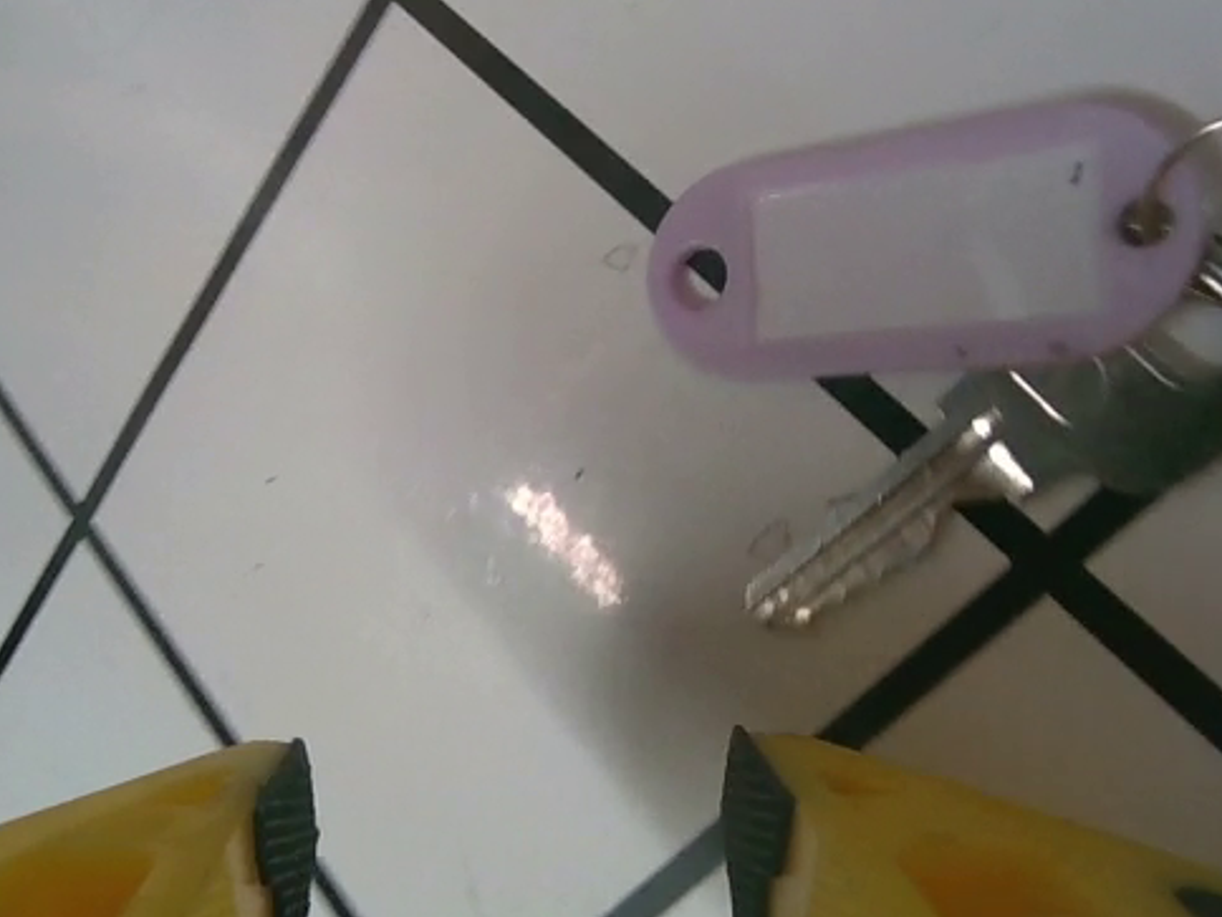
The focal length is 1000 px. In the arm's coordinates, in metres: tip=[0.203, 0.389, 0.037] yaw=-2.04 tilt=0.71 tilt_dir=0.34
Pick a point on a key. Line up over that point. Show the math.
Key: pixel (965, 476)
Going straight down, the gripper lands at: (628, 724)
Error right in the image ≈ 0.036 m
Error up in the image ≈ 0.028 m
Image right, in the arm's axes = (cos(yaw), sin(yaw)) = (cos(-2.04), sin(-2.04)) = (-0.452, -0.892)
Image up, in the arm's axes = (-sin(yaw), cos(yaw)) = (0.892, -0.452)
Move = error right × image right + error up × image up = 0.036 × (-0.452, -0.892) + 0.028 × (0.892, -0.452) = (0.009, -0.045) m
Target = tip + move = (0.203, 0.389) + (0.009, -0.045) = (0.212, 0.344) m
Distance to move = √(0.009² + (-0.045)²) = 0.046 m
Lined up to begin with (within 0.02 m)? 0.046 ≥ 0.02, so no
